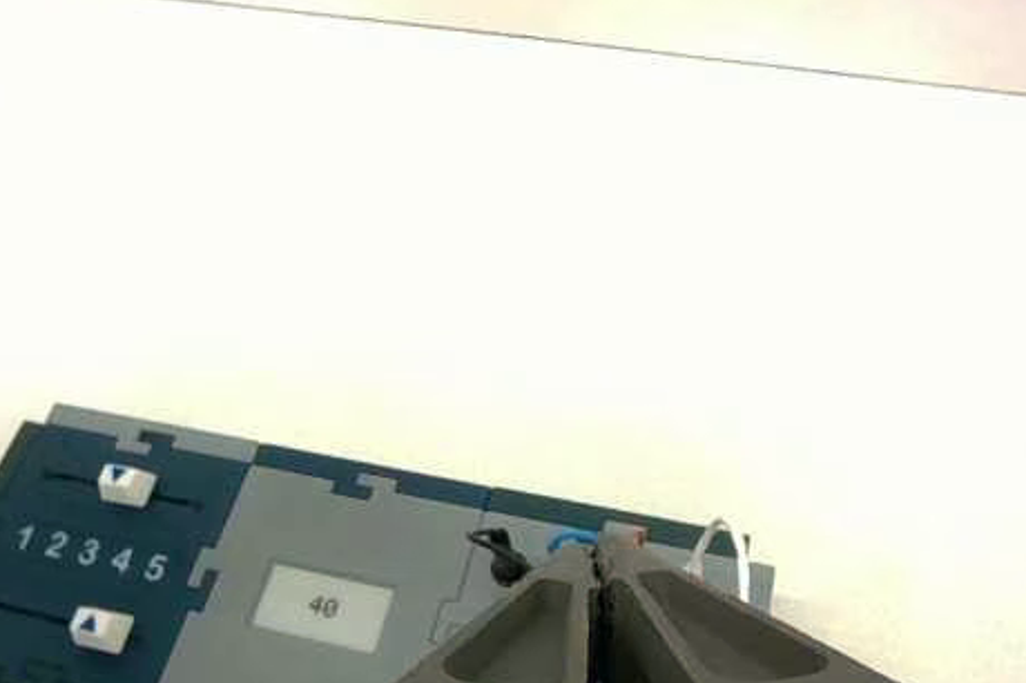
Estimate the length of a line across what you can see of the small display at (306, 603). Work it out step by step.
Physical size ≈ 4.9 cm
Edges: (264, 593), (385, 623)
Apparent size = √((385 - 264)² + (623 - 593)²) = 125 px
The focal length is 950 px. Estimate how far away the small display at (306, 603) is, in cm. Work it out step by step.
Distance from the camera = focal length × physical size / apparent size = 950 × 4.9 / 125 = 37.2 cm
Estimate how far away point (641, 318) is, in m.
0.42
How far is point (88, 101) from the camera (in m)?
0.52
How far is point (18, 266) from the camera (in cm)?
46.7
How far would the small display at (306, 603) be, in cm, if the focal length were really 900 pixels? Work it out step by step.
Distance from the camera = focal length × physical size / apparent size = 900 × 4.9 / 125 = 35.3 cm
